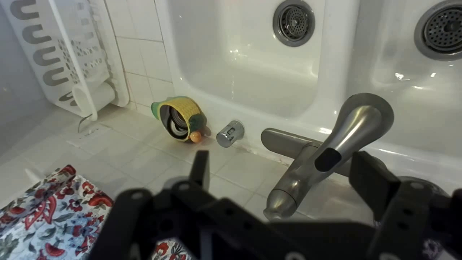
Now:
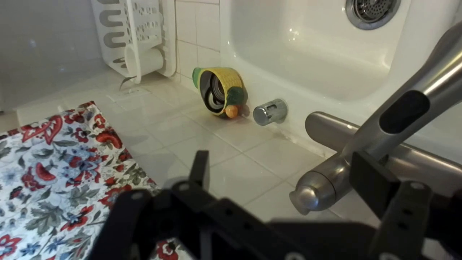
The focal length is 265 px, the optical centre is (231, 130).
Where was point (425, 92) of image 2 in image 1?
[336, 148]
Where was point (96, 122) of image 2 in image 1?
[85, 189]
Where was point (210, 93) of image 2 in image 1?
[172, 121]
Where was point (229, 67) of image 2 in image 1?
[184, 96]
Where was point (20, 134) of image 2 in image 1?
[21, 223]
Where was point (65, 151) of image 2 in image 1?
[65, 224]
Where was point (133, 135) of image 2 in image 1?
[110, 180]
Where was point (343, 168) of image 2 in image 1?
[296, 182]
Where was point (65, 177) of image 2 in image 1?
[73, 247]
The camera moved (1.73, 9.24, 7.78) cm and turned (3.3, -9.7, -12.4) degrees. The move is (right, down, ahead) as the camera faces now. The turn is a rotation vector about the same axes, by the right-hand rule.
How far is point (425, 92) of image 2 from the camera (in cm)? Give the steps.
Match in image 1: (336, 148)
Lens distortion: small
Corrected for the turn = (336, 148) rotated by (-3.3, 9.7, 12.4) degrees = (384, 195)
Shift in y = 195 - 92 = 103 px
Pixels from centre = 195 - 130 = 65 px
Depth = (focal length * move down - pixels from centre * move ahead) / shift = (265 * 9.24 - 65 * 7.78) / 103 = (2448.6 - 505.7) / 103 = 1942.9 / 103 = 18.9 cm
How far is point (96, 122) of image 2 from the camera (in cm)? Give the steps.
Match in image 1: (85, 189)
Lens distortion: small
Corrected for the turn = (85, 189) rotated by (-3.3, 9.7, 12.4) degrees = (128, 174)
Shift in y = 174 - 122 = 52 px
Pixels from centre = 174 - 130 = 44 px
Depth = (focal length * move down - pixels from centre * move ahead) / shift = (265 * 9.24 - 44 * 7.78) / 52 = (2448.6 - 342.32) / 52 = 2106.28 / 52 = 40.5 cm
